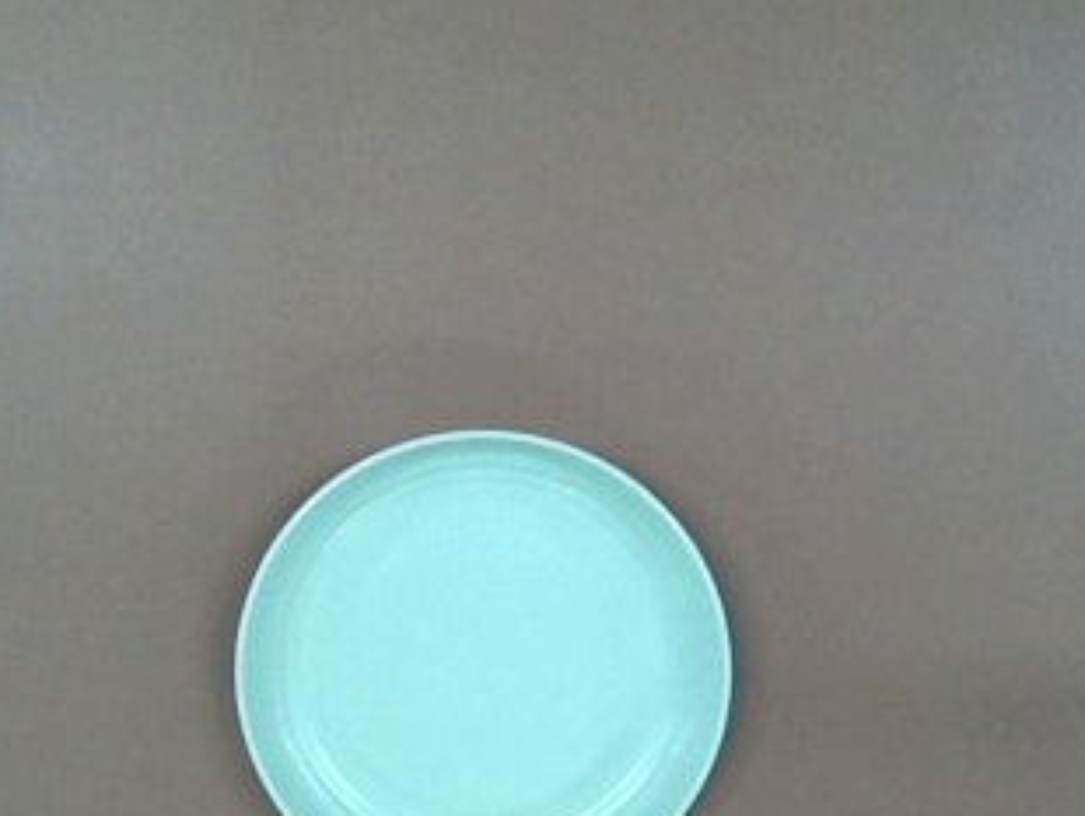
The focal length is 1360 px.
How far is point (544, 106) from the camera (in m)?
0.529
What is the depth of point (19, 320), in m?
0.542
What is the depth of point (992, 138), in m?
0.532
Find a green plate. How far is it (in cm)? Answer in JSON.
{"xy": [488, 646], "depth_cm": 56.2}
